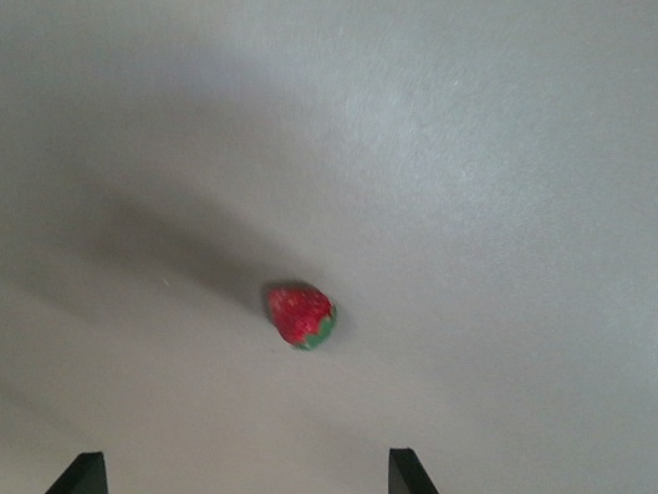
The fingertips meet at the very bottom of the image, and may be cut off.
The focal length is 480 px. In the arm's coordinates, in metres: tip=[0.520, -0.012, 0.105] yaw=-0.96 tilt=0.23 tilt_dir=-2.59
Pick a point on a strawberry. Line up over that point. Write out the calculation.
Strawberry: at (301, 311)
Going straight down, the gripper lands at: (262, 339)
Offset right in the picture ≈ 0.020 m
Offset up in the picture ≈ 0.022 m
Picture right, in the arm's axes = (cos(yaw), sin(yaw)) = (cos(-0.96), sin(-0.96)) = (0.574, -0.819)
Picture up, in the arm's axes = (-sin(yaw), cos(yaw)) = (0.819, 0.574)
Move = offset right · picture right + offset up · picture up = 0.020 · (0.574, -0.819) + 0.022 · (0.819, 0.574) = (0.029, -0.004) m
Goal = tip + move = (0.520, -0.012) + (0.029, -0.004) = (0.549, -0.016) m
Length of the move = √(0.029² + (-0.004)²) = 0.029 m
Already lined up (within 0.02 m)? 0.029 ≥ 0.02, so no
